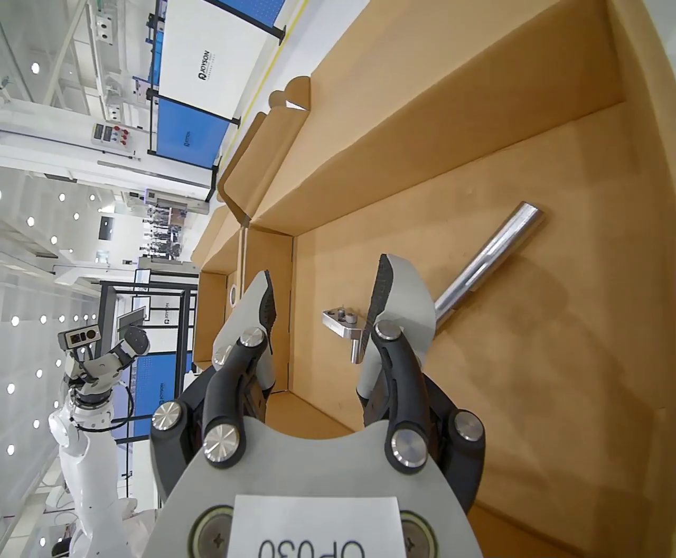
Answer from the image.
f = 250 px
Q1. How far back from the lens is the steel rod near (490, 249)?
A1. It's roughly 12.6 centimeters from the lens.

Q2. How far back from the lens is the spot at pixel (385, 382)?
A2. It's roughly 7.7 centimeters from the lens.

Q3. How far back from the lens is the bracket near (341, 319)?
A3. It's roughly 21.5 centimeters from the lens.

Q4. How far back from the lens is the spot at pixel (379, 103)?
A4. It's roughly 13.7 centimeters from the lens.

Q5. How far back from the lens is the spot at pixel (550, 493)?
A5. It's roughly 9.9 centimeters from the lens.

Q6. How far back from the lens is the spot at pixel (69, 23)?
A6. It's roughly 276.0 centimeters from the lens.

